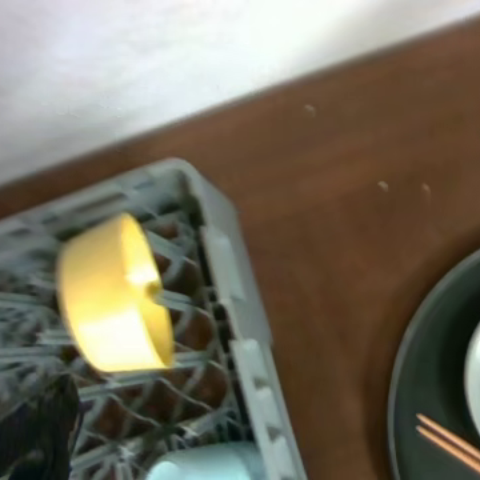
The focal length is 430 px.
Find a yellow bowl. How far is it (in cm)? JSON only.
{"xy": [110, 279], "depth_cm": 30.8}
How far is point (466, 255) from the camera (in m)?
0.431
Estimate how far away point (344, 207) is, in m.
0.463
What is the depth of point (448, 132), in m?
0.469
